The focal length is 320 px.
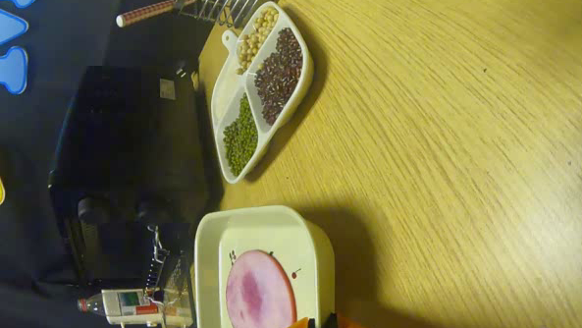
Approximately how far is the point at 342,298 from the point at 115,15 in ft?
1.769

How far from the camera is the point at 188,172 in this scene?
35.8 centimetres

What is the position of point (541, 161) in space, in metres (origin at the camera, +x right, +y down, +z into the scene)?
(0.091, -0.004, 0.088)

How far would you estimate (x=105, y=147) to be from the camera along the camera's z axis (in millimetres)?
313

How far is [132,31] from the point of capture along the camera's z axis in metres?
0.435

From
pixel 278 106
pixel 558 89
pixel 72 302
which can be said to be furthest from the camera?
pixel 72 302

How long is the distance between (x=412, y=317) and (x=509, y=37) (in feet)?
0.506

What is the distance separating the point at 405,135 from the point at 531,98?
67 mm

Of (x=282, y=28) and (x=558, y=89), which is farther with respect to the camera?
(x=282, y=28)

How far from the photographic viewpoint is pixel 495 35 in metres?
0.103

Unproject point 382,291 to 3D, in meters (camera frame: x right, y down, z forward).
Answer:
(0.048, 0.076, 0.149)

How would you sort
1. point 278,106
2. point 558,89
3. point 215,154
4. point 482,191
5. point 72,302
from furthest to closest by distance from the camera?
point 72,302
point 215,154
point 278,106
point 482,191
point 558,89

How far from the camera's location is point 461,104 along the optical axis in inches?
4.69

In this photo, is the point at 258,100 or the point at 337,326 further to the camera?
the point at 258,100

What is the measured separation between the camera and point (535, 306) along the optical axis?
80mm

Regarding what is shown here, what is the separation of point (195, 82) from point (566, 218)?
54.8cm

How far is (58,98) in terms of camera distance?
47.9 cm

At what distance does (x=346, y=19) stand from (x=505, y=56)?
4.84 inches

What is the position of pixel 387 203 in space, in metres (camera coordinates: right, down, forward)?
(0.049, 0.023, 0.153)

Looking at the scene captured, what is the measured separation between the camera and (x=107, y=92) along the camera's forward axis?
1.199 ft

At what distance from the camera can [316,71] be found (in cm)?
22.1

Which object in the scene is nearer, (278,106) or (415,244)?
(415,244)

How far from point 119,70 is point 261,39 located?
262mm
